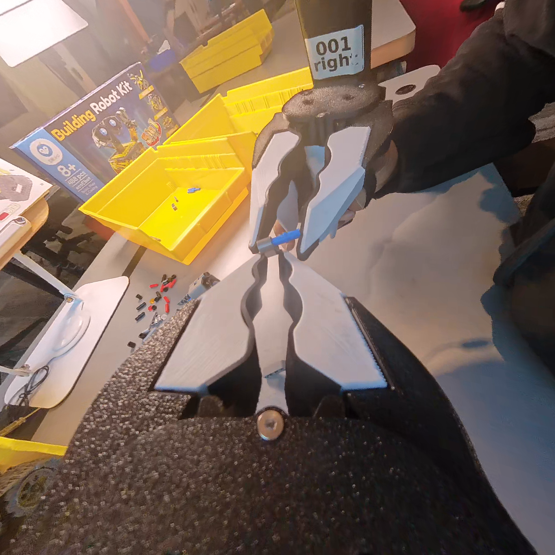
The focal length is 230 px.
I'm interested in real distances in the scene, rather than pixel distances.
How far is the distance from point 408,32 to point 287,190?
571 mm

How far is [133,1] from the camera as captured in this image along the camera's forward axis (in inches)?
25.91

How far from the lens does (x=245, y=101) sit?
55.8cm

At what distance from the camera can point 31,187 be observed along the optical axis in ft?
1.183

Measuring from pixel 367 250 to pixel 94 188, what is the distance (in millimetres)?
616

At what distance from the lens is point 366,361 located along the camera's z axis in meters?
0.071

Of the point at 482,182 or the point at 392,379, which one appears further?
the point at 482,182

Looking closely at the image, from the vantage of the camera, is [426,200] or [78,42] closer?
[426,200]

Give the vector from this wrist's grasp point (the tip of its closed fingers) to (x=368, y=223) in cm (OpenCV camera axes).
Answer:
(11.9, -5.6, 15.3)

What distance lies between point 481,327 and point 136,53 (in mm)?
842

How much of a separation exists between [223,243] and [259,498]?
383 mm

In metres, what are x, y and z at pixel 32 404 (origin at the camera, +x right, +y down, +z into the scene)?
(-0.361, 0.187, 0.344)

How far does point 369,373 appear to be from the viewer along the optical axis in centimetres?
6.8

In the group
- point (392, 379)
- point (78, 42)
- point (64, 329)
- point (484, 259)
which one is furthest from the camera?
point (78, 42)

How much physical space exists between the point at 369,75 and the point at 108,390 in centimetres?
25.0

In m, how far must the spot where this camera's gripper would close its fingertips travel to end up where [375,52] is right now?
0.598

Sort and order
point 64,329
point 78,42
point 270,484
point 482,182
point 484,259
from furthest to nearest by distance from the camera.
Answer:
point 78,42, point 64,329, point 482,182, point 484,259, point 270,484

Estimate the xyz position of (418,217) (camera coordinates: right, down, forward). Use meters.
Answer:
(0.170, -0.072, 0.281)

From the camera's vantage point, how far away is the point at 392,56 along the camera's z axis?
49.1 cm

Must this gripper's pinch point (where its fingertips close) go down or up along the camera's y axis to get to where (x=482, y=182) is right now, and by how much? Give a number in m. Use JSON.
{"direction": "up", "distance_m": 0.098}

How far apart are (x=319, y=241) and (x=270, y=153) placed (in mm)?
80

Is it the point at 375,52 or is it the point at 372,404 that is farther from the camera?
the point at 375,52

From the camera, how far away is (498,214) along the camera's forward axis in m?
0.245

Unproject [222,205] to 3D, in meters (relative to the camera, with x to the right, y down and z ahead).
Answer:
(-0.094, -0.122, 0.396)

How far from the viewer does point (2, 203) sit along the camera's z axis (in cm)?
32.9

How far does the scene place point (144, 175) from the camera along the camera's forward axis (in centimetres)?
54.3

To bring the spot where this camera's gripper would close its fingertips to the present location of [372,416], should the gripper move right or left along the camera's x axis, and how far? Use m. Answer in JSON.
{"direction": "right", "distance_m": 0.024}
